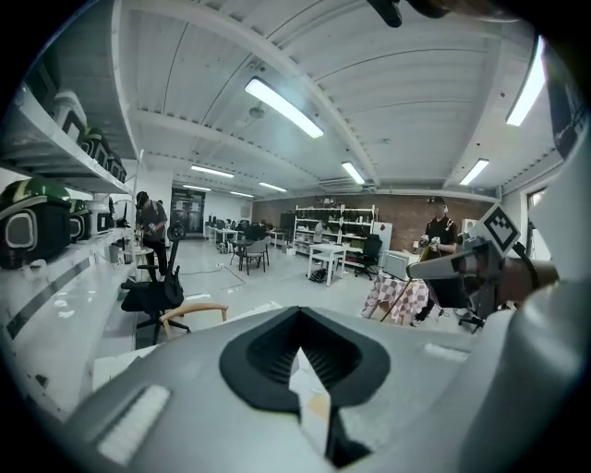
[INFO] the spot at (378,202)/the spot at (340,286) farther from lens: the spot at (378,202)
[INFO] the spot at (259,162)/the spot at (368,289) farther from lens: the spot at (259,162)
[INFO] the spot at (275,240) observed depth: 19.3 ft
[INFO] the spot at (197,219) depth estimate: 15.7 ft
